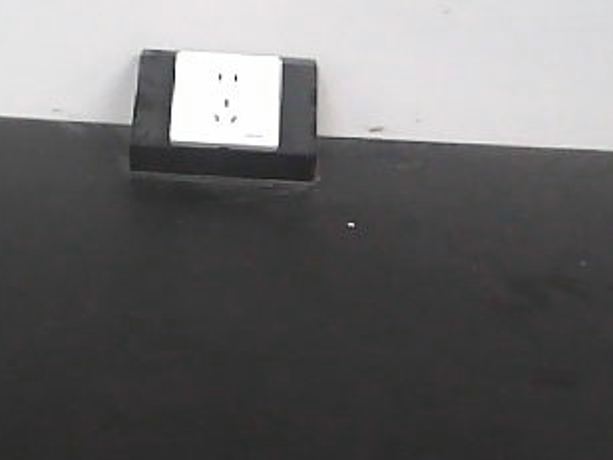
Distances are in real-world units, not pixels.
Operator: Let me check the distance from pixel 227,307 to pixel 416,273.
Robot: 138 millimeters
Operator: Measured from the camera, is pixel 416,273 farther than pixel 190,439?
Robot: Yes
Operator: Would you say pixel 484,70 or pixel 227,307 is farther from the camera?
Robot: Pixel 484,70
Operator: How far from the camera would you say pixel 275,323 is?
Robot: 612 millimeters
Operator: Can you tell how far pixel 598,283 is from the camera?
Robot: 683 millimeters
Operator: Range to pixel 566,343?
Robot: 620 millimeters
